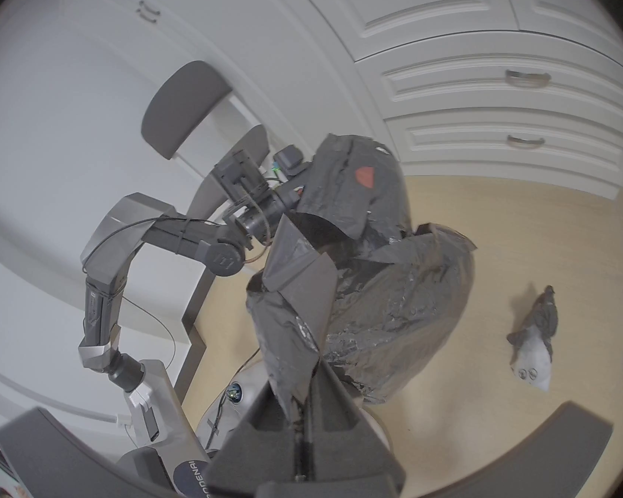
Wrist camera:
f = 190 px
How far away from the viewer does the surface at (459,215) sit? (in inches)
20.0 in.

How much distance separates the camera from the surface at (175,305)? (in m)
1.002 m.

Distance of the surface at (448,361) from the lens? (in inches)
14.3 in.

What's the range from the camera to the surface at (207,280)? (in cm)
112.8 cm.

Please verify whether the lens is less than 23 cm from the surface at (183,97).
No.

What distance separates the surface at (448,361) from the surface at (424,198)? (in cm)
50.3 cm.

